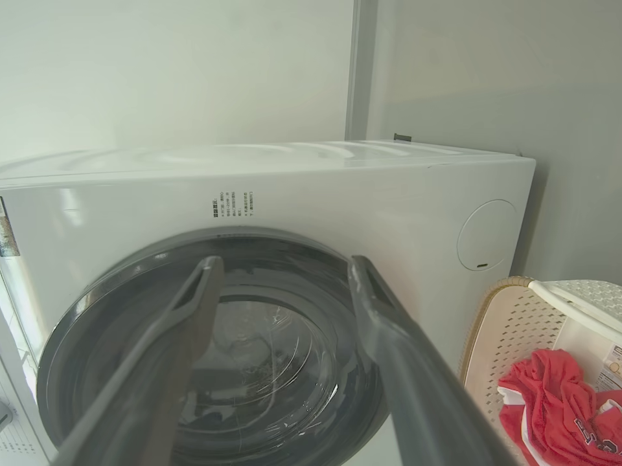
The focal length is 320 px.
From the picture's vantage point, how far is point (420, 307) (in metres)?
0.479

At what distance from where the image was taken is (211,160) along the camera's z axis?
17.22 inches

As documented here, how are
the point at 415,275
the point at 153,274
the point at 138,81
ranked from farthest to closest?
the point at 138,81, the point at 415,275, the point at 153,274

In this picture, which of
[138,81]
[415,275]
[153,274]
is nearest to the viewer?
[153,274]

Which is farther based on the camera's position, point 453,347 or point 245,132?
point 245,132

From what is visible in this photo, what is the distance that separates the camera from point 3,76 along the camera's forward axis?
0.745 meters

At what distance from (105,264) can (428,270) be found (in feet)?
1.375

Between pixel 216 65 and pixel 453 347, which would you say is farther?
pixel 216 65

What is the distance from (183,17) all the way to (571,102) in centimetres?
83.6

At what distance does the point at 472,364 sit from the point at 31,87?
1109 millimetres

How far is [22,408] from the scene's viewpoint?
1.362 ft

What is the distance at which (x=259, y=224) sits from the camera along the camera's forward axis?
379 millimetres

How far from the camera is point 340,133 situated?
101.6 centimetres

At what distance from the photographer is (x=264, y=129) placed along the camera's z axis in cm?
95.0

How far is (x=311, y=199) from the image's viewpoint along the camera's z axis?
390 millimetres

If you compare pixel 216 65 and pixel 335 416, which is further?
pixel 216 65

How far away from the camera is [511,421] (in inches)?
17.11

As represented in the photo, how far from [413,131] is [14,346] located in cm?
85.6

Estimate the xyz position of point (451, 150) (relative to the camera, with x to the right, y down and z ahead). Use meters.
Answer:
(0.231, -0.135, 0.548)

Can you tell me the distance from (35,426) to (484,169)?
2.438ft

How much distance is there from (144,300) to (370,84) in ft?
3.006

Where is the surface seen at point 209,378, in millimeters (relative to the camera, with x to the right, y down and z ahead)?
(-159, 229, 483)

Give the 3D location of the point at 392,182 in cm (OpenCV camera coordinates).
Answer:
(10.3, -6.3, 41.4)
